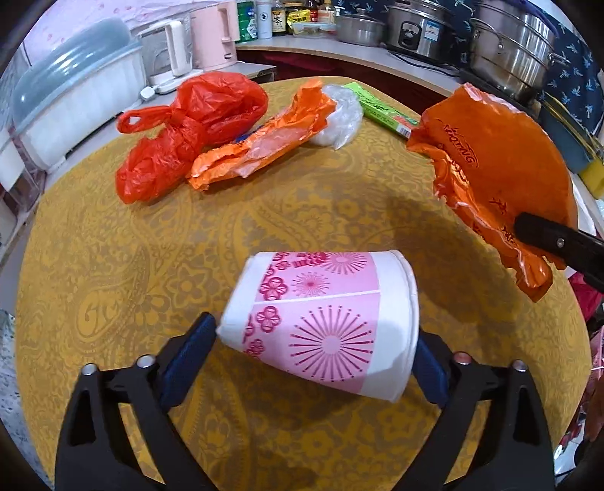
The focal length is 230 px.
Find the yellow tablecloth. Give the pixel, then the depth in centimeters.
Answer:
(113,264), 14.7 centimeters

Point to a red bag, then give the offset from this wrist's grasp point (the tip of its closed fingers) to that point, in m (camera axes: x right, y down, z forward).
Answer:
(189,125), offset (-0.092, -0.132, 0.023)

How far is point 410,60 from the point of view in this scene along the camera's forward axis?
484 mm

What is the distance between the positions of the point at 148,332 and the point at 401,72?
0.594 m

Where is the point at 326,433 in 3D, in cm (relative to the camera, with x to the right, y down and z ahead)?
(1.3, 10.3, 9.6)

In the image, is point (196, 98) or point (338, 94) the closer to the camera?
point (196, 98)

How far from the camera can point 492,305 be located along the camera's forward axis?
132 mm

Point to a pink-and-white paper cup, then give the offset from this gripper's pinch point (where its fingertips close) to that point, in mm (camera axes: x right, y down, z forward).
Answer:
[321,321], offset (8, -3, -38)

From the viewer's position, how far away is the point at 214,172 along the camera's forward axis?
14.9 cm

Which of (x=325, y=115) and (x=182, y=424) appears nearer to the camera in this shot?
(x=182, y=424)

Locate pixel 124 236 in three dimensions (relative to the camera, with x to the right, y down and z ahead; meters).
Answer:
(-0.159, -0.007, 0.162)

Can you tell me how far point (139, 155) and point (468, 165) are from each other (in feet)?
0.733

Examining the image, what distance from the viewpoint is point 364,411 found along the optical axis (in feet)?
0.336

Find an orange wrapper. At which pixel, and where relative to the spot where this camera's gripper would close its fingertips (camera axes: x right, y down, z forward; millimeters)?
[261,147], offset (-29, -102, 19)

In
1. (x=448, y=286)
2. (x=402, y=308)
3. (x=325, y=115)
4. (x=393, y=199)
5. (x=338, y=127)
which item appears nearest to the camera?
(x=402, y=308)

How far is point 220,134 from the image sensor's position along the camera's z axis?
18.2 centimetres

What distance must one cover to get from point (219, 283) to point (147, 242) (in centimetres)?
7.9

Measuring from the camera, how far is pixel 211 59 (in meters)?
0.505

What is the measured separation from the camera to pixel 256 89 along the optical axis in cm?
16.4

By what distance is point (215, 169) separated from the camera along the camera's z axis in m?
0.150

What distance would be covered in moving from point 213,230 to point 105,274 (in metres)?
0.109
